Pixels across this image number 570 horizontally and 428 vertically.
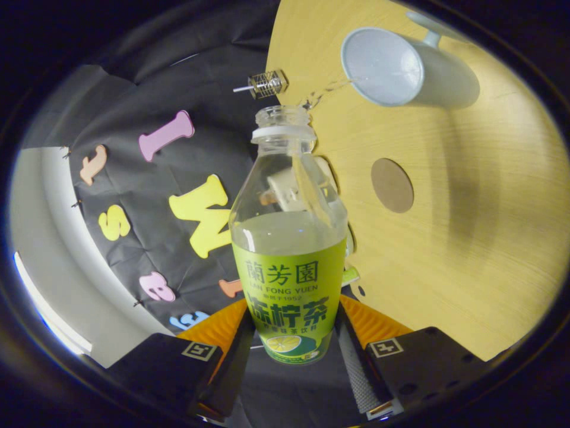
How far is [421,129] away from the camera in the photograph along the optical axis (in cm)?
16.4

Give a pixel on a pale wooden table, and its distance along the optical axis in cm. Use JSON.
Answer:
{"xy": [444, 249], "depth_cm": 21.0}

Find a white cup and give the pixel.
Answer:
[396, 68]

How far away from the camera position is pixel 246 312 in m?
0.106

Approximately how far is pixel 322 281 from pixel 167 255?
0.972m

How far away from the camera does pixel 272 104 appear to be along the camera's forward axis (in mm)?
663

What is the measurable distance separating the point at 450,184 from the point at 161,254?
1.089 metres

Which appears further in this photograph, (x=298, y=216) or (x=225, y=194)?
(x=225, y=194)

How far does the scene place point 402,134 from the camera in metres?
0.206

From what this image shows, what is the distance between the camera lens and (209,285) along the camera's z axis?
869 millimetres

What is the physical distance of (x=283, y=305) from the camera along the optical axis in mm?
83

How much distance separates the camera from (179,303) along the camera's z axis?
0.892 meters

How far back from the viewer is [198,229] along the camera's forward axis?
79.3 cm

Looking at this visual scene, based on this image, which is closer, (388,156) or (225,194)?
(388,156)

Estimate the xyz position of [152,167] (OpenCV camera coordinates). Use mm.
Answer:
(-613, -245, 700)

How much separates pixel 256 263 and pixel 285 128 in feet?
0.251

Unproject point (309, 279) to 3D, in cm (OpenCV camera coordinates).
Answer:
(1.1, 3.3, 8.0)

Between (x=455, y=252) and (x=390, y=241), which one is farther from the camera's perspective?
(x=390, y=241)

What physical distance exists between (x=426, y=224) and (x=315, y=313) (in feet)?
0.867

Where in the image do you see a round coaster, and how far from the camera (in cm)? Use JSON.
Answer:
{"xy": [392, 185], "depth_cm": 30.3}

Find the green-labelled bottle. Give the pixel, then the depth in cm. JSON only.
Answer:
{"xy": [290, 249], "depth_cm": 7.7}
